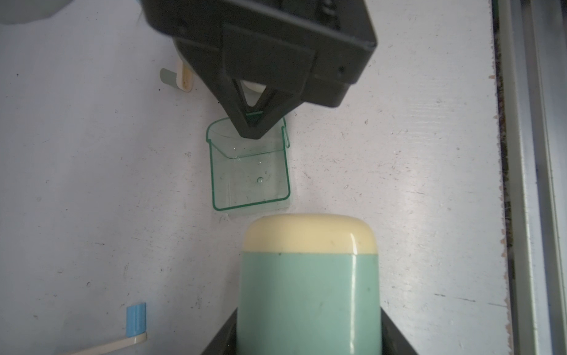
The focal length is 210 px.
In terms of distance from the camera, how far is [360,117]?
17.0 cm

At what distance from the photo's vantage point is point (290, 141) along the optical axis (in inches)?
6.88

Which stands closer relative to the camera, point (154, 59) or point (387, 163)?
point (387, 163)

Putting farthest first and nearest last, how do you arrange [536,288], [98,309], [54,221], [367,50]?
[54,221], [98,309], [536,288], [367,50]

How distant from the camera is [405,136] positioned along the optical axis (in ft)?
0.520

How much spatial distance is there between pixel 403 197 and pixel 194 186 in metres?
0.168

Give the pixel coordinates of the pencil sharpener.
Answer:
[310,283]

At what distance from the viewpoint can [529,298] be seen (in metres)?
0.113

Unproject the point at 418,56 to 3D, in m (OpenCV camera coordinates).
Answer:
(0.116, -0.097, 0.177)

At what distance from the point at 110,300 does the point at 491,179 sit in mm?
302

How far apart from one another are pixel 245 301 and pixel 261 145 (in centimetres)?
12.5

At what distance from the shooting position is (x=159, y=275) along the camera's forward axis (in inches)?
6.48

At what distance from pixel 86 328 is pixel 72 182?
0.122m

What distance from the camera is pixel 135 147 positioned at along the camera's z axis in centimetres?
20.6

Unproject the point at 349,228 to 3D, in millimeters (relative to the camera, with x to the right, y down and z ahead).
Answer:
(24, 17, 72)

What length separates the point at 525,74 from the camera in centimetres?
15.2

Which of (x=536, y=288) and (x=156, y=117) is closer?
(x=536, y=288)

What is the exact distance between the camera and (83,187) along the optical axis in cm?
20.6
